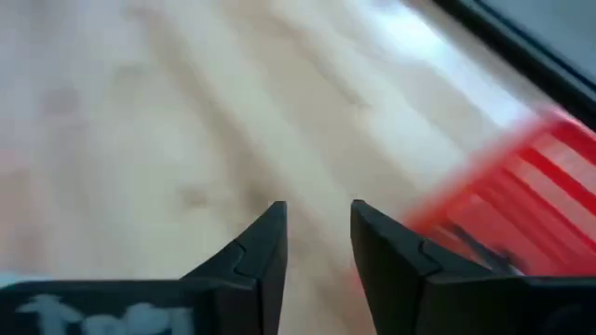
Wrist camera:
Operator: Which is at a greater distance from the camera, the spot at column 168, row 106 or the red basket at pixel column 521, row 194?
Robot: spot at column 168, row 106
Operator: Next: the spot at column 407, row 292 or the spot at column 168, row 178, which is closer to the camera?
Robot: spot at column 407, row 292
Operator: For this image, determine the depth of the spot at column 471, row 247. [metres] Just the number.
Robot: 0.192
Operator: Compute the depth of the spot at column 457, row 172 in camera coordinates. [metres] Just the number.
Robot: 0.220
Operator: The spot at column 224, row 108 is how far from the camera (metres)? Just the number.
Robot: 0.250
